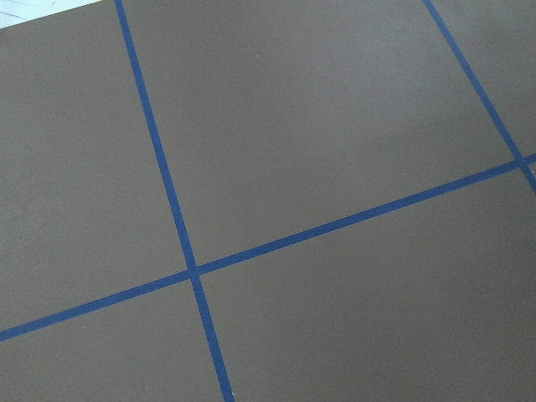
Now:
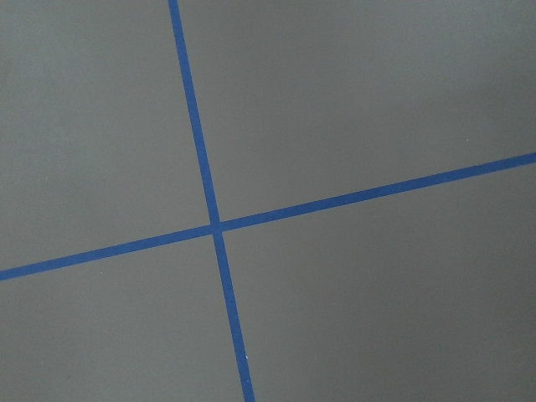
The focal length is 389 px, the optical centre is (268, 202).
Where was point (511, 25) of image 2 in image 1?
[498, 67]
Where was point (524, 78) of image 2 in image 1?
[516, 109]
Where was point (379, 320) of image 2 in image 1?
[415, 333]
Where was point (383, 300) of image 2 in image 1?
[416, 313]
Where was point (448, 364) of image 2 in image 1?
[487, 374]
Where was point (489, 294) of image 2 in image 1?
[516, 302]
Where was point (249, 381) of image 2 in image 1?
out of view
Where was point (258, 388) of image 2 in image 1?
out of view
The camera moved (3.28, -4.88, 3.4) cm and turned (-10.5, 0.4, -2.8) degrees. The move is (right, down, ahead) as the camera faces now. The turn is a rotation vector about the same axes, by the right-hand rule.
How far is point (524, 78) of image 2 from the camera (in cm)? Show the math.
Same point in image 1: (516, 109)
Lens distortion: small
Without the rotation = (516, 109) rotated by (10.5, -0.4, 2.8) degrees = (533, 43)
Disparity in y = 43 − 78 = -35 px
Pixels from centre = 43 − 202 = -159 px
Depth = (focal length × move down − pixels from centre × move ahead) / disparity = (389 × (-4.88) − (-159) × 3.4) / (-35) = (-1898.32 − (-540.6)) / (-35) = -1357.72 / (-35) = 38.8 cm
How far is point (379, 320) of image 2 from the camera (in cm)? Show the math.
Same point in image 1: (415, 333)
Lens distortion: small
Without the rotation = (415, 333) rotated by (10.5, -0.4, 2.8) degrees = (401, 264)
Disparity in y = 264 − 320 = -56 px
Pixels from centre = 264 − 202 = 62 px
Depth = (focal length × move down − pixels from centre × move ahead) / disparity = (389 × (-4.88) − 62 × 3.4) / (-56) = (-1898.32 − 210.8) / (-56) = -2109.12 / (-56) = 37.7 cm
